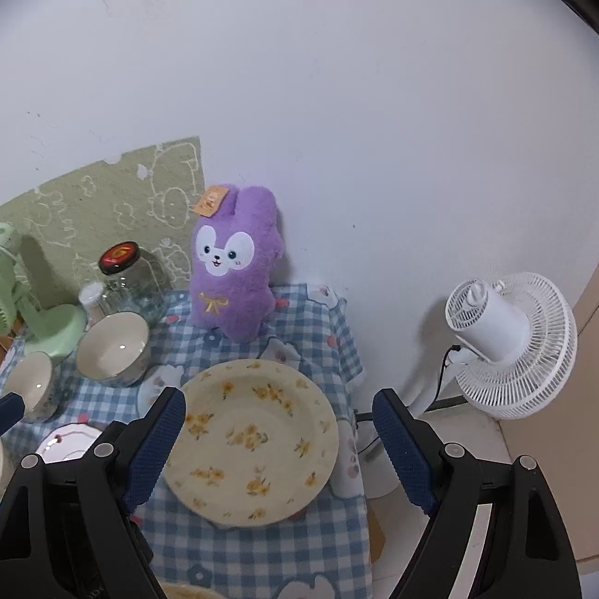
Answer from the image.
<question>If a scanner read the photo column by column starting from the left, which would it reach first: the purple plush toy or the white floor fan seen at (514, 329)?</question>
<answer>the purple plush toy</answer>
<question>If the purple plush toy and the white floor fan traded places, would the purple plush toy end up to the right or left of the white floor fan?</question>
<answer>right</answer>
